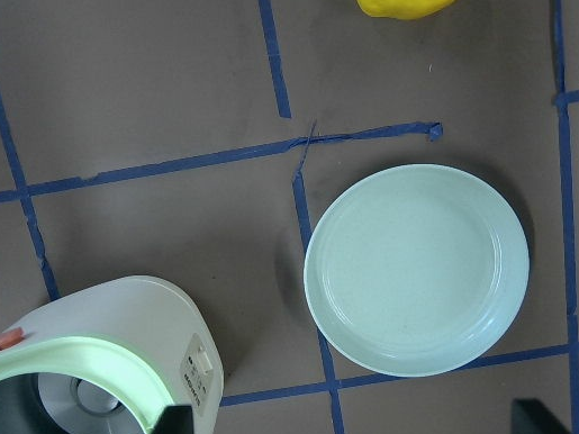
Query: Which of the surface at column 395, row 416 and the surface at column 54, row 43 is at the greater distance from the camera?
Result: The surface at column 395, row 416
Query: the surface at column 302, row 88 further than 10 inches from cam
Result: Yes
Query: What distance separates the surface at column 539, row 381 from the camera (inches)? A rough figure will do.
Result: 20 inches
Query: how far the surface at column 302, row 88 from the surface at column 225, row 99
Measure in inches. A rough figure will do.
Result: 3 inches
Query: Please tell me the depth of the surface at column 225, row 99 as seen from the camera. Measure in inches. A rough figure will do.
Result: 18 inches
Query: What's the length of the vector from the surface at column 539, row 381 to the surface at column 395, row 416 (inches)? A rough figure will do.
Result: 6 inches
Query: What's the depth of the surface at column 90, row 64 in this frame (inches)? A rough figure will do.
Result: 18 inches
